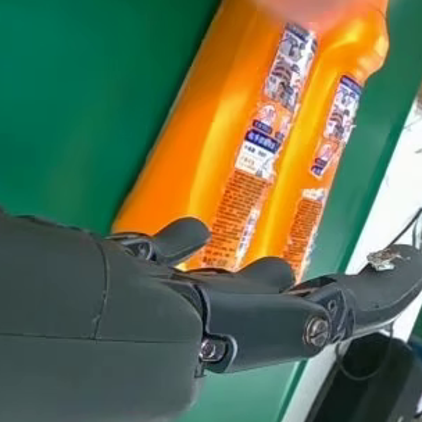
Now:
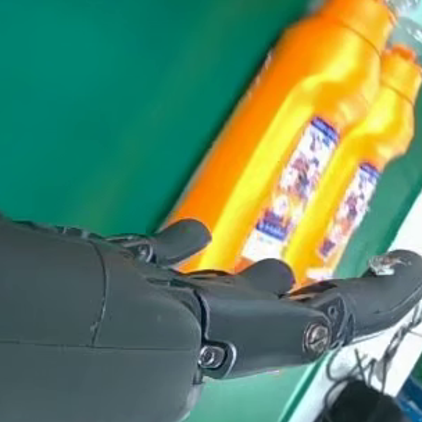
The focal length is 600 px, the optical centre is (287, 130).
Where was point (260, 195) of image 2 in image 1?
[246, 104]
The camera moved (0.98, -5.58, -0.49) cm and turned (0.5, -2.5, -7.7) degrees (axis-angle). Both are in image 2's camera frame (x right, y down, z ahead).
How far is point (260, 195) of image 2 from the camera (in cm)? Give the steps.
Match in image 1: (246, 104)
Lens distortion: small
With the camera's turn undone = (246, 104) rotated by (-0.5, 2.5, 7.7) degrees = (276, 106)
Shift in y = 106 - 195 = -89 px
Pixels from centre = 106 - 130 = -24 px
Depth = (focal length * move down - pixels from centre * move ahead) / shift = (600 * (-5.58) - (-24) * (-0.49)) / (-89) = (-3348 - 11.76) / (-89) = -3359.76 / (-89) = 37.8 cm
